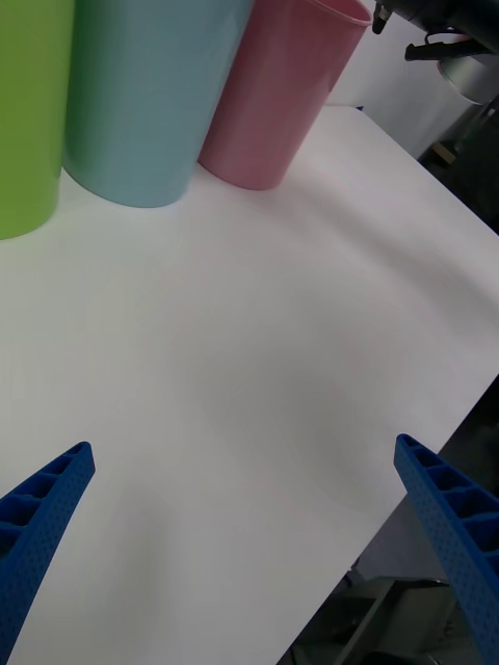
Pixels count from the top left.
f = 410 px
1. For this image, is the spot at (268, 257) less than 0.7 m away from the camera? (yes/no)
Yes.
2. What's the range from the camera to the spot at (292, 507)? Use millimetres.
320 mm.
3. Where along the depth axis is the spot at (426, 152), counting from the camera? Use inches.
56.0 in.
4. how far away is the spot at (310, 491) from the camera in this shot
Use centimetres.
33.4 cm.
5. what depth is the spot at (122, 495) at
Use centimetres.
28.3 cm.
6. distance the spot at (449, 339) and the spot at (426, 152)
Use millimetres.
1150 mm.
